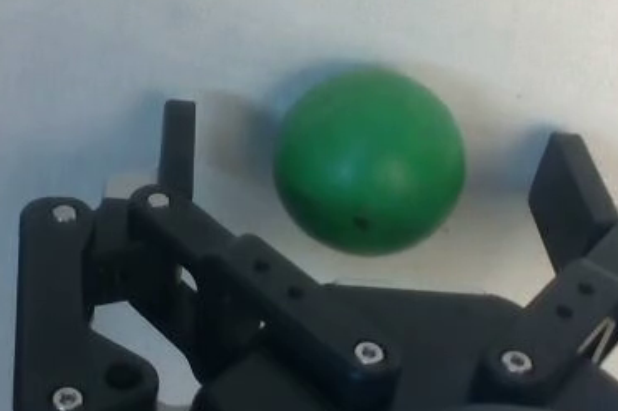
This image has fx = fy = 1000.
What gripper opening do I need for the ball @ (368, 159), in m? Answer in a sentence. To fit around the ball @ (368, 159), the fingers should spread 0.042 m.
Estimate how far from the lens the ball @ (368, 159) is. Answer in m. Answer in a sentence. The ball @ (368, 159) has a depth from the camera of 0.214 m.
